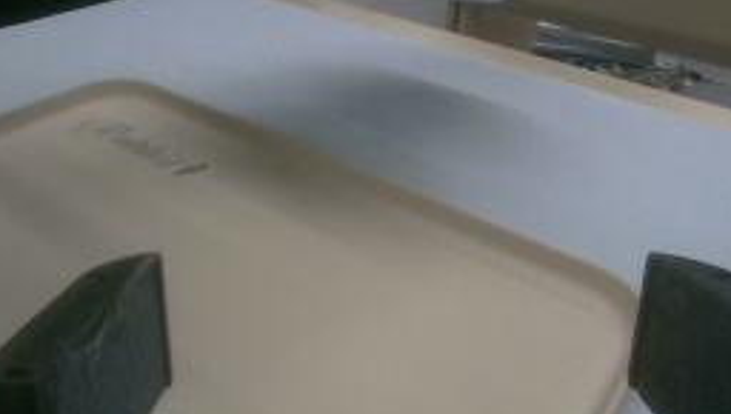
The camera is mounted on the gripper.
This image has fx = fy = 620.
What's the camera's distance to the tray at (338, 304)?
0.268 m

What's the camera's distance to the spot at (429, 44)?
0.540 m

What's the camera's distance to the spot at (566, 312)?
0.271 m

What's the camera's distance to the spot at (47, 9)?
0.614 m

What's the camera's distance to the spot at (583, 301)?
0.277 m

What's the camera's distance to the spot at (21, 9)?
0.596 m

